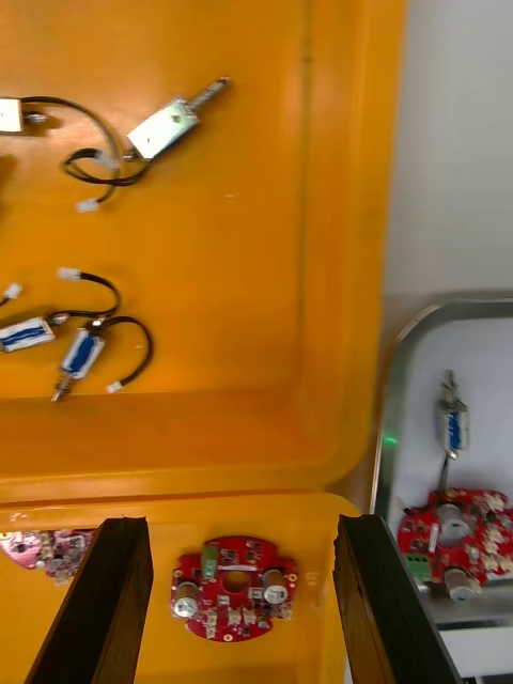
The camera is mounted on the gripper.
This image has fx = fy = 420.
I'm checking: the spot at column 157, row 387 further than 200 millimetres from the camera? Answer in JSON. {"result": true}
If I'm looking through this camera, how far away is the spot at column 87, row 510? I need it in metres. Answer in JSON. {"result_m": 0.202}
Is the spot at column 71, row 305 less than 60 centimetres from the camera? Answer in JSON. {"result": true}
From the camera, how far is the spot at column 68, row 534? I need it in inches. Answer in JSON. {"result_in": 10.8}
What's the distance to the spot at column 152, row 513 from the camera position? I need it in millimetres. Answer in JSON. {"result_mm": 205}
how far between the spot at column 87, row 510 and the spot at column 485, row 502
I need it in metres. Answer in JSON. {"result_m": 0.254}
